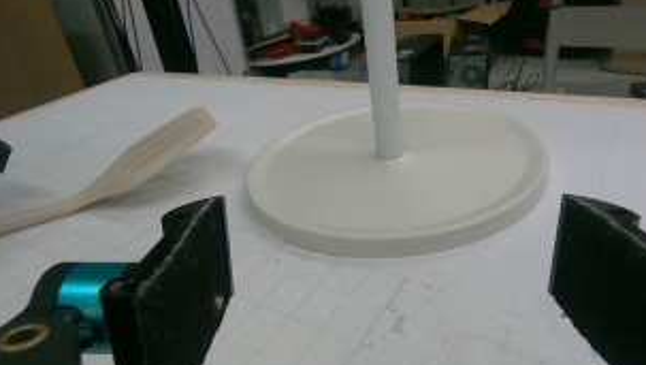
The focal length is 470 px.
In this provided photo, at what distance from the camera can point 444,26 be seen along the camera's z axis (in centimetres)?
246.7

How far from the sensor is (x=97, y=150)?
46.3 centimetres

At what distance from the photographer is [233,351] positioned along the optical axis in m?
0.206

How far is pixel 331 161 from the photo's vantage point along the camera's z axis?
1.101ft

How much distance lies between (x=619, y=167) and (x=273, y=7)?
317.0 centimetres

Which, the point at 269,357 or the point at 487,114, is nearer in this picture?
the point at 269,357

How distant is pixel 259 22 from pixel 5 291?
3.253m

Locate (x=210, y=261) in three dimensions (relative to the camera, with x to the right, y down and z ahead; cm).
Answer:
(-2.2, 1.5, 9.1)

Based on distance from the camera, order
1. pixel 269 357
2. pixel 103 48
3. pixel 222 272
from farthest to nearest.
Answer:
pixel 103 48, pixel 269 357, pixel 222 272

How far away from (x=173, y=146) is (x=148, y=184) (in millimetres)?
53

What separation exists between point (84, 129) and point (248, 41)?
2780 millimetres

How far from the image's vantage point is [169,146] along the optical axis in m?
0.345

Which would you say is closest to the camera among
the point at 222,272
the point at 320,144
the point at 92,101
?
the point at 222,272

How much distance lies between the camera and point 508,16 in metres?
2.674

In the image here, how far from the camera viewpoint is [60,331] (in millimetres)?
61

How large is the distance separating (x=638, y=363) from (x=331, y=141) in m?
0.304

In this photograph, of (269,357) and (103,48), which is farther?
(103,48)

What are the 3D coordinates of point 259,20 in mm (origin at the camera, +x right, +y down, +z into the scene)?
(-439, -1122, 3296)

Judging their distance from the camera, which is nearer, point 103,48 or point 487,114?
point 487,114

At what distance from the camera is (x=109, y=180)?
345mm

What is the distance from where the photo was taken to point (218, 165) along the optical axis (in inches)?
15.17

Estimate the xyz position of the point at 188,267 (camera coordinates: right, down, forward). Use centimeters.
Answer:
(-2.3, 1.5, 8.1)

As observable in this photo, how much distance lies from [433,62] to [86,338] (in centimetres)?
195.2
